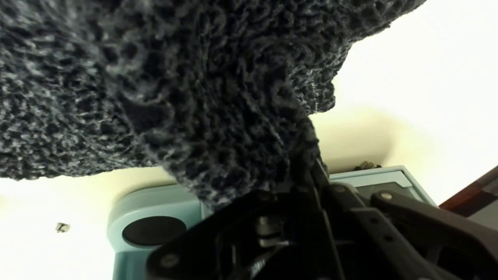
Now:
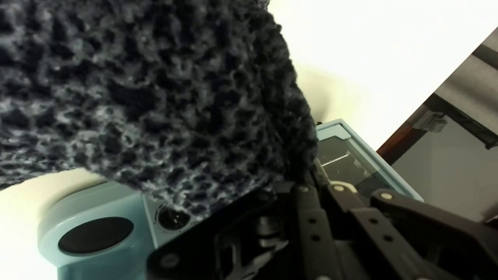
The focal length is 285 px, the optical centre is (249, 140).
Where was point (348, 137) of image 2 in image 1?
[409, 185]
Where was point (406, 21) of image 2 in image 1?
[489, 77]
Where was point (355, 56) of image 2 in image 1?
[427, 105]
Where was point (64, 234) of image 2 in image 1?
[128, 224]
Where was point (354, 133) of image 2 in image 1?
[415, 182]
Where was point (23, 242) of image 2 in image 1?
[93, 224]
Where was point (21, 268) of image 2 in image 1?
[84, 247]
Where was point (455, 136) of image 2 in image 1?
out of view
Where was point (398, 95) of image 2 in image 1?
[470, 151]
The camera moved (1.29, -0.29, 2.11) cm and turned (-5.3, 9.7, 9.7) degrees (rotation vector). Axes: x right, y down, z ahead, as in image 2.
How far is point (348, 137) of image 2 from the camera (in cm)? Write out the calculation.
In image 1: (409, 185)
Lens distortion: small
Without the rotation = (409, 185) rotated by (5.3, -9.7, -9.7) degrees = (353, 135)
Parallax in x = 353 - 348 = 5 px, too small to triangulate
Depth: about 42.8 cm
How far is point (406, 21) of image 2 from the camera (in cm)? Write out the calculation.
In image 1: (489, 77)
Lens distortion: small
Without the rotation = (489, 77) rotated by (5.3, -9.7, -9.7) degrees = (407, 25)
Parallax in y = 25 - 21 = 4 px, too small to triangulate
Depth: about 40.2 cm
